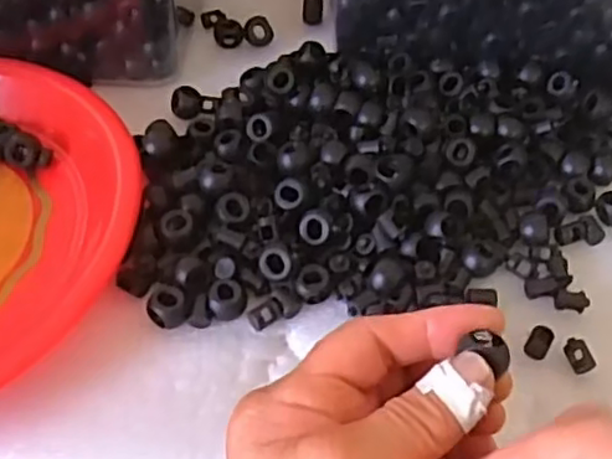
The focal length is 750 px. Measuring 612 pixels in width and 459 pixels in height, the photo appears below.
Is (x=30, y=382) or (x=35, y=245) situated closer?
(x=30, y=382)

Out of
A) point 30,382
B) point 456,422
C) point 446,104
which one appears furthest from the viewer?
point 446,104

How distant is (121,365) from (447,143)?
0.604 feet

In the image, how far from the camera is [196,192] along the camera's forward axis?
355 mm

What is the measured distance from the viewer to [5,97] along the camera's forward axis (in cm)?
40.3

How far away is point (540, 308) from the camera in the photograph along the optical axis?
1.098ft

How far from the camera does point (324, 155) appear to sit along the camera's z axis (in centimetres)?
36.2

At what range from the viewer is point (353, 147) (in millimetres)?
365

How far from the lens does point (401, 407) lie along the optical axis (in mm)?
234

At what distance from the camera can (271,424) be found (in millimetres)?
229

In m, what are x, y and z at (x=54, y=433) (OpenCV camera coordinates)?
(-0.097, 0.078, 0.293)

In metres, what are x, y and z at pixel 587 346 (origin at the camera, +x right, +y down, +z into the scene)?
(0.120, 0.050, 0.316)

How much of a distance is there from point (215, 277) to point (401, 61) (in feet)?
0.548

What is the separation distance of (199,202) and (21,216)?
8.6 centimetres

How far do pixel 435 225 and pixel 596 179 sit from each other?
105 mm

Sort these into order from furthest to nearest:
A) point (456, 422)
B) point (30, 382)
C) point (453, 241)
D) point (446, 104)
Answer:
point (446, 104) → point (453, 241) → point (30, 382) → point (456, 422)

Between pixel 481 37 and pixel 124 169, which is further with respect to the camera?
pixel 481 37

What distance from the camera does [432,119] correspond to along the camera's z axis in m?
0.369

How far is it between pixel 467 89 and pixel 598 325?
0.464 ft

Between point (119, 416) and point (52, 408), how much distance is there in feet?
0.086

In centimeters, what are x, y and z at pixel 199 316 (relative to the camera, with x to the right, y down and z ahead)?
(-4.5, 3.7, 32.1)

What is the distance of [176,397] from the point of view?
0.303 meters
